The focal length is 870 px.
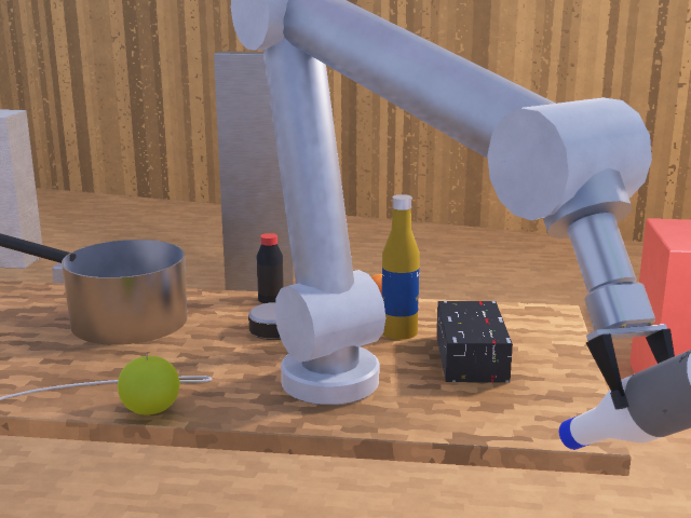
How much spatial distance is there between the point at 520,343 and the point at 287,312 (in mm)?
412

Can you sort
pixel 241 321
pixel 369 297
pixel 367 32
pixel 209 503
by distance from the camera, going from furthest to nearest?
pixel 209 503 → pixel 241 321 → pixel 369 297 → pixel 367 32

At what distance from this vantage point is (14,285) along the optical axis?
1.66m

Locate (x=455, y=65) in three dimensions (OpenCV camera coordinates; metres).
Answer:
(0.119, -0.210, 0.945)

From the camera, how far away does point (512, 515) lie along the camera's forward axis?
2283 mm

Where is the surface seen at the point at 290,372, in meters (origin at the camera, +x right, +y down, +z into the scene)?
(-0.077, 0.160, 1.225)

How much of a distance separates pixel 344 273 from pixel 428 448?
0.854 feet

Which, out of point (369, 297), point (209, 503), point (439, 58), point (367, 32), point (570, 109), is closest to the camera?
point (570, 109)

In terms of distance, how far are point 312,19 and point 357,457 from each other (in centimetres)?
55.9

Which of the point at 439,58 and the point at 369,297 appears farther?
the point at 369,297

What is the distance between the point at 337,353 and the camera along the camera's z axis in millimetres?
1212

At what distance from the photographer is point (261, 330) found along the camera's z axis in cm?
141.0

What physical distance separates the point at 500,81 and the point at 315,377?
1.652ft

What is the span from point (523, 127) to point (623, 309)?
195 millimetres

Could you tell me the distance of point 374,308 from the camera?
1.21 metres

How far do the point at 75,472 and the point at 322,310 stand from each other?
1.59 m

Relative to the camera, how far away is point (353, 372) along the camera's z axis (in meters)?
1.23

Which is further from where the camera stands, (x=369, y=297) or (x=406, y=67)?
(x=369, y=297)

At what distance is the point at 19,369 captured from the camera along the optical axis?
1315 millimetres

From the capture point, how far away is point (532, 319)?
149.3 centimetres

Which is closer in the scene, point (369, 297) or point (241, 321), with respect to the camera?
point (369, 297)

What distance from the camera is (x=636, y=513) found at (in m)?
2.29

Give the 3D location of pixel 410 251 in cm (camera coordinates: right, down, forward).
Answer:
(10.3, -1.1, 137.6)
